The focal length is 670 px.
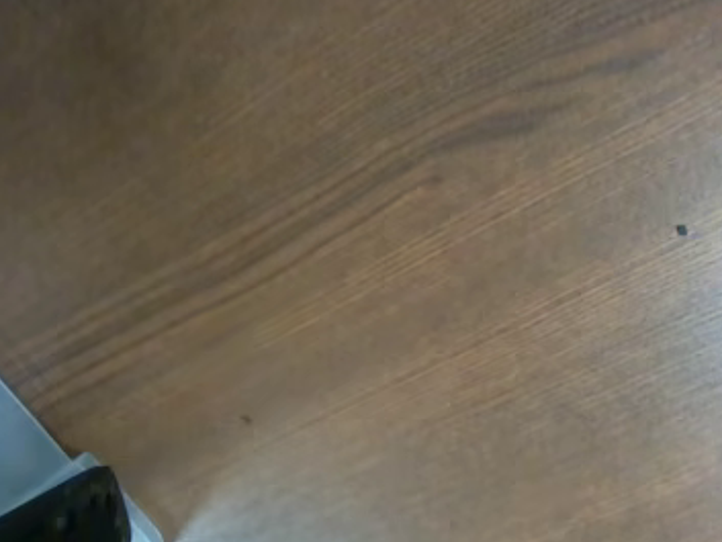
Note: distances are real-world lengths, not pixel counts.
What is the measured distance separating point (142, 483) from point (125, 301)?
101 mm

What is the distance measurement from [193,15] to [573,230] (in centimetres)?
18.4

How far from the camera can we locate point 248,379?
13.05 inches

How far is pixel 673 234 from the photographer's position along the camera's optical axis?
0.876 feet

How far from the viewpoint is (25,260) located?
0.338m

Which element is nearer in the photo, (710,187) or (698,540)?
(710,187)

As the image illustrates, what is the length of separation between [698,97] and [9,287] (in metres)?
0.327

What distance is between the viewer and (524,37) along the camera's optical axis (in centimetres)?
25.8

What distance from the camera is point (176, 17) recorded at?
287 millimetres

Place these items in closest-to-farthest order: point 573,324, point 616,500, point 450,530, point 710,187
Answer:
point 710,187 → point 573,324 → point 616,500 → point 450,530

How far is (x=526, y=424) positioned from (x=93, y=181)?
229mm

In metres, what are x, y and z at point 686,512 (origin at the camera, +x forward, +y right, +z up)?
(0.303, 0.157, -0.117)

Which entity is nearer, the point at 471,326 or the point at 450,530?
the point at 471,326

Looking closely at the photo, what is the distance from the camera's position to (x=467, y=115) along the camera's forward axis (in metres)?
0.272

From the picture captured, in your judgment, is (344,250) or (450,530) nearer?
(344,250)

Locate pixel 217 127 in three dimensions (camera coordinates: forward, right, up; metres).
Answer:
(0.297, -0.061, 0.062)

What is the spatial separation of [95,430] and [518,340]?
0.727ft

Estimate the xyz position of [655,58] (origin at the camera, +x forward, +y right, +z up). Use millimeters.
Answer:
(249, 117, 85)

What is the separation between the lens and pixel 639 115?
25.7 centimetres

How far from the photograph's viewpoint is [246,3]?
10.98 inches

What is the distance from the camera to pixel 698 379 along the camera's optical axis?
0.928 feet

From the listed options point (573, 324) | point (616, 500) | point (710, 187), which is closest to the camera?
point (710, 187)

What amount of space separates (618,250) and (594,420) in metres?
0.082
